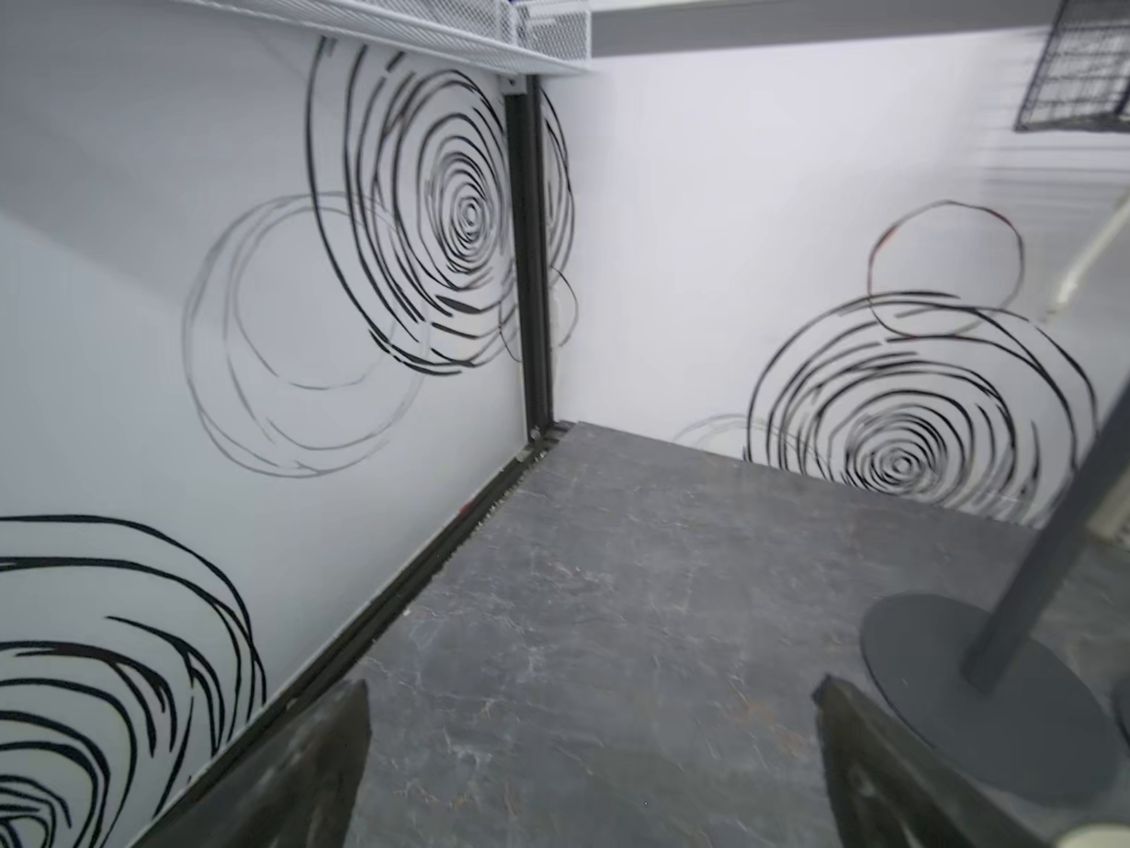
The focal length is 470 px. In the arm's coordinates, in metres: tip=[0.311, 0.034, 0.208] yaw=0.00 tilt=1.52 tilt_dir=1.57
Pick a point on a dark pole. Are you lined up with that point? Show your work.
Dark pole: at (1118, 443)
Going straight down, the gripper lands: below the image
Gap right in the image ≈ 0.261 m
Gap up in the image ≈ 0.141 m
Image right, in the arm's axes = (cos(yaw), sin(yaw)) = (cos(0.00), sin(0.00)) = (1.000, 0.000)
Image up, in the arm's axes = (-sin(yaw), cos(yaw)) = (0.000, 1.000)
Move = gap right × image right + gap up × image up = 0.261 × (1.000, 0.000) + 0.141 × (0.000, 1.000) = (0.261, 0.141) m
New position = tip + move = (0.311, 0.034) + (0.261, 0.141) = (0.572, 0.175) m
Distance to move = √(0.261² + 0.141²) = 0.297 m
Lined up (within 0.02 m)? 0.297 ≥ 0.02, so no
